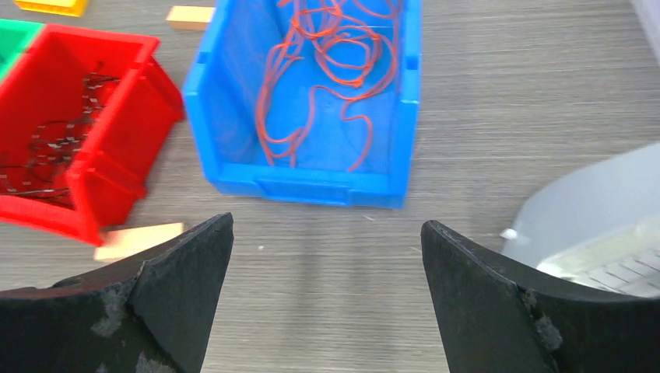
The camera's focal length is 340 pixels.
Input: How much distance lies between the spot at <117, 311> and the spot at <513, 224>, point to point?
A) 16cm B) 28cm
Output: B
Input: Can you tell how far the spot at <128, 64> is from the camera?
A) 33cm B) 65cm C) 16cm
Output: A
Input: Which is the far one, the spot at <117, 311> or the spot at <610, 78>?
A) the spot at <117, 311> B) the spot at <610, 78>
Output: B
